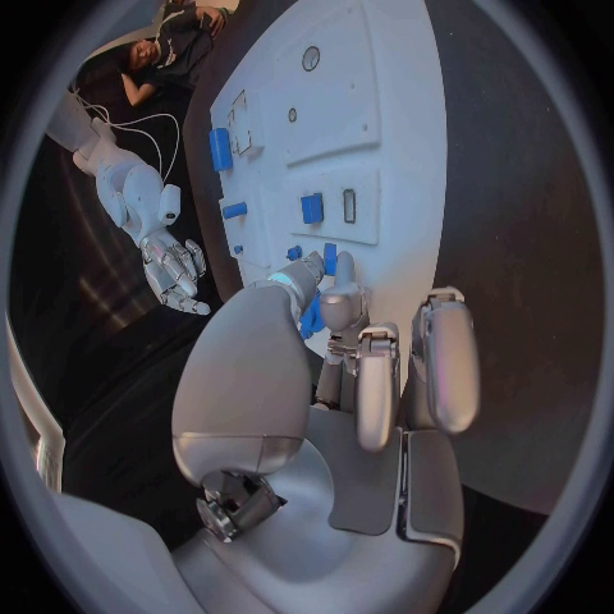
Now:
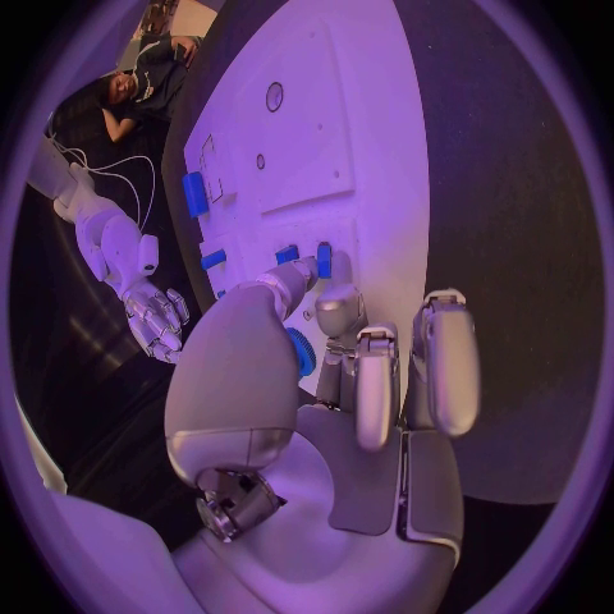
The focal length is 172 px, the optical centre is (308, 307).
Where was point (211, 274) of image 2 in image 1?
[229, 228]
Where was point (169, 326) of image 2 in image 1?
[186, 273]
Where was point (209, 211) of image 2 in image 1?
[232, 166]
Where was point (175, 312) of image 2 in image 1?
[193, 262]
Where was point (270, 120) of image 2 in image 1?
[305, 79]
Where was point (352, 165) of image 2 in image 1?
[379, 122]
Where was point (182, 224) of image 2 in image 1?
[201, 183]
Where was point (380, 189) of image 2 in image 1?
[404, 145]
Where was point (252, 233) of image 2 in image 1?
[276, 185]
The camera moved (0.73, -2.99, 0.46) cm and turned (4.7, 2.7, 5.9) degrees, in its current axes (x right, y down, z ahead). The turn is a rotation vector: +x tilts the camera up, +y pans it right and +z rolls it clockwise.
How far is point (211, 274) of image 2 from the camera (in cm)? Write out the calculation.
In image 1: (229, 228)
Lens distortion: too large to triangulate
Estimated depth ≈ 31.1 cm
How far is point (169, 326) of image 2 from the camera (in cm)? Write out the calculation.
In image 1: (186, 273)
Lens distortion: too large to triangulate
Estimated depth ≈ 22.5 cm
